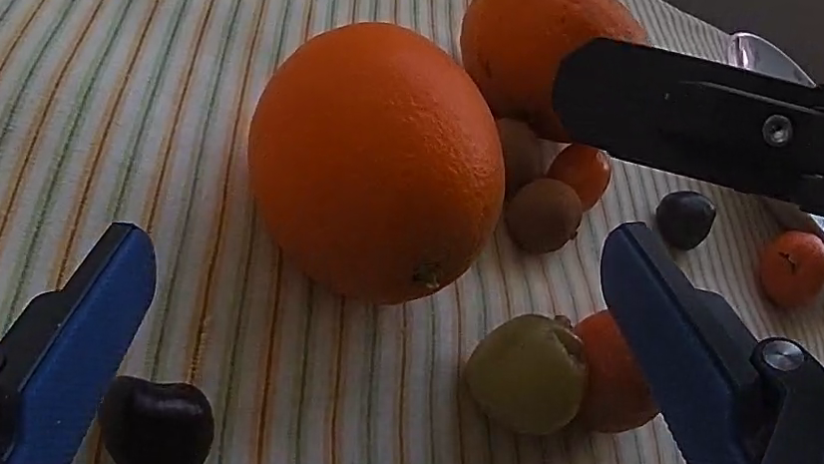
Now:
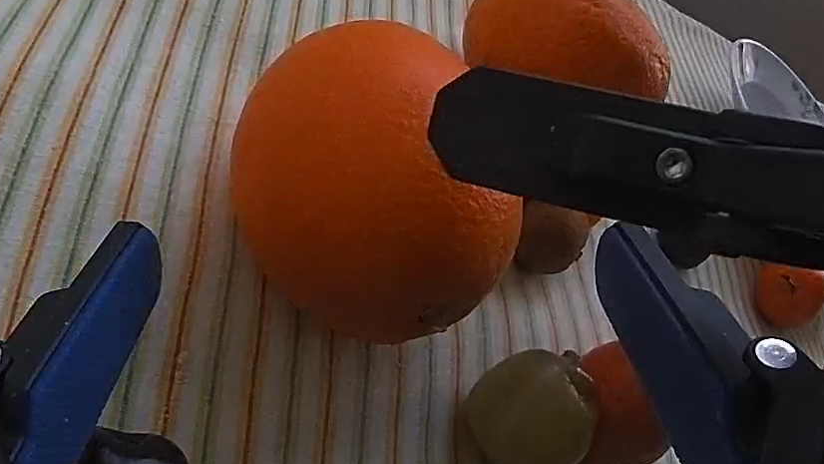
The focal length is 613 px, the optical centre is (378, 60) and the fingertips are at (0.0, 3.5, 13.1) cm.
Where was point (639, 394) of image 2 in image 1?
[630, 360]
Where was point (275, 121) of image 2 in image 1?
[285, 116]
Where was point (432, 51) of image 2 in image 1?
[429, 51]
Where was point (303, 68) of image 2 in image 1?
[308, 69]
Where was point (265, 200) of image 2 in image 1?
[278, 184]
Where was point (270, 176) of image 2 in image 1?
[282, 163]
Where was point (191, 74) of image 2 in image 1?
[212, 77]
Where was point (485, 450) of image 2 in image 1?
[485, 407]
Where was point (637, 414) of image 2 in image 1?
[627, 377]
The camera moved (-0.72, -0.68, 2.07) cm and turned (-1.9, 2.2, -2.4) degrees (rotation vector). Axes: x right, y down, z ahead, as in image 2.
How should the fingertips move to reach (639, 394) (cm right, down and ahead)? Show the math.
Match in image 1: (630, 360)
Lens distortion: too large to triangulate
Depth by eye ~ 12.9 cm
Right of the camera ~ 6.7 cm
Down from the camera ~ 8.5 cm
From the fingertips = (right, down, depth) - fingertips = (6.7, 8.5, 12.9) - (0.0, 3.5, 13.1) = (6.7, 5.0, -0.2) cm
Would closing now pinch that exact spot? no
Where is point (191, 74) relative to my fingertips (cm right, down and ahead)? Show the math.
Match in image 1: (212, 77)
Lens distortion: small
With the camera's turn undone = (212, 77) rotated by (1.9, -2.2, 2.4) degrees = (186, 49)
Parallax in y = 49 - 74 = -25 px
Pixels from centre = 49 - 60 = -11 px
Depth = (focal length * move down - pixels from centre * move ahead) / parallax = (613 * (-0.68) - (-11) * 2.07) / (-25) = (-416.84 - (-22.77)) / (-25) = -394.07 / (-25) = 15.8 cm
Right of the camera ~ -5.0 cm
Down from the camera ~ 0.4 cm
From the fingertips = (right, down, depth) - fingertips = (-5.0, 0.4, 15.8) - (0.0, 3.5, 13.1) = (-5.0, -3.1, 2.7) cm
Would closing now pinch that exact spot? no
